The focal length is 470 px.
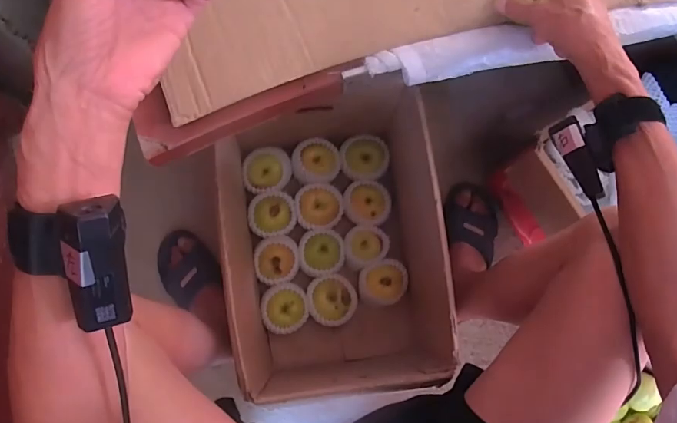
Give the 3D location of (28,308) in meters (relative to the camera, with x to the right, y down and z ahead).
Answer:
(-0.179, 0.045, 0.225)

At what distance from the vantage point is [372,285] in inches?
29.75

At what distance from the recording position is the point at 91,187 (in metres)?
0.233

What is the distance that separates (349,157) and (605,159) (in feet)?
1.625

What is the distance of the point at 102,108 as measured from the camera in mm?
224

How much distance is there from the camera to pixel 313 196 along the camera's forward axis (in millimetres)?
763

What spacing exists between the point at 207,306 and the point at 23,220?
52.8cm

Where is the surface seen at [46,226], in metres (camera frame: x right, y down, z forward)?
(-0.155, -0.001, 0.217)

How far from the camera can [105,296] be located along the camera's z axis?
0.215m

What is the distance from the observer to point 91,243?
20.0 cm

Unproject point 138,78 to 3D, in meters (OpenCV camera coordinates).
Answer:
(-0.109, -0.077, 0.237)

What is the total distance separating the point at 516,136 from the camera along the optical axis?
80.5 centimetres

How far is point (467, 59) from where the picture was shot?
1.419ft

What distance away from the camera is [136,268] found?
84.3cm
